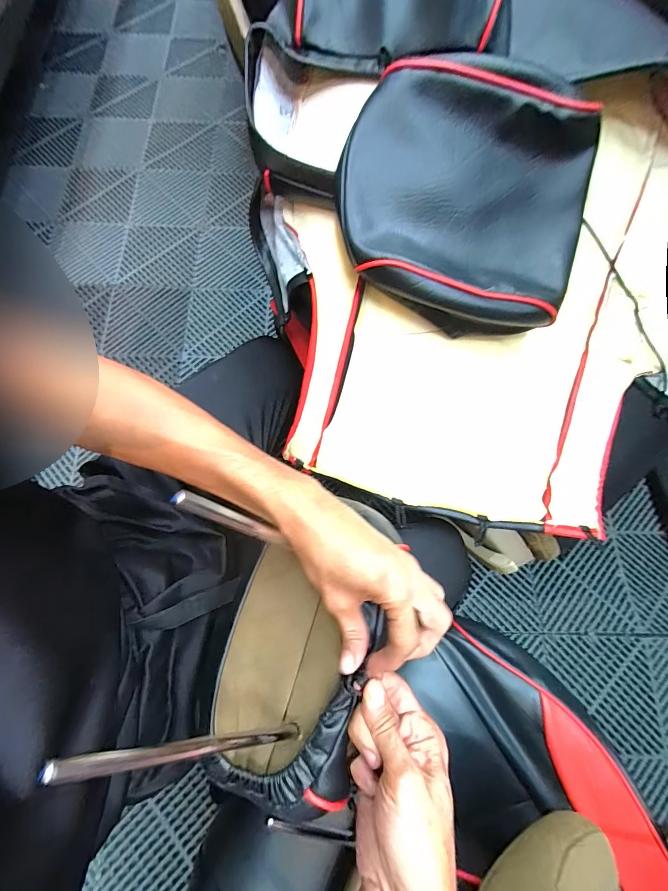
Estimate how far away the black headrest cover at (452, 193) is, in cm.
35.6
